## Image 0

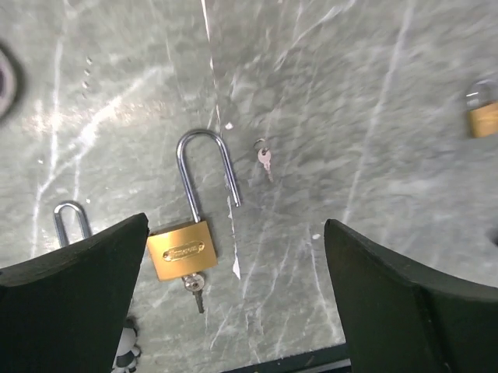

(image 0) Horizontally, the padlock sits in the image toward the right.
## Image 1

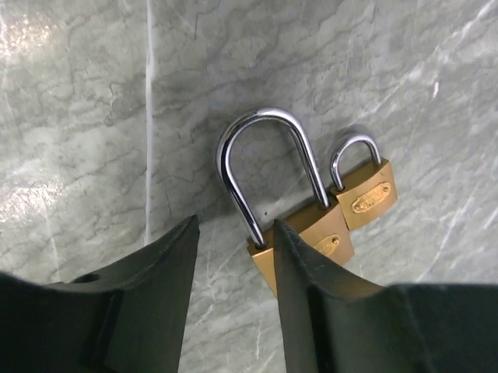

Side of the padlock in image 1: right.
